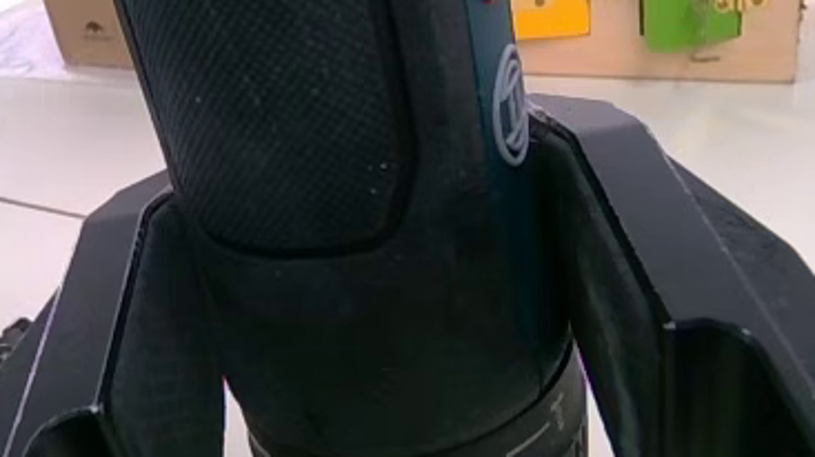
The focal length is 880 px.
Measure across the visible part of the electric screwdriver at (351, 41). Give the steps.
Real span ~ 3.2 cm
Edge pixels: (140, 76), (509, 16)
Apparent span = sqrt((509 - 140)**2 + (76 - 16)**2) = 374 px
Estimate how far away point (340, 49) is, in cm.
6.7
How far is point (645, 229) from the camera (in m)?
0.066
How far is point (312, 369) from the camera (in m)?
0.081
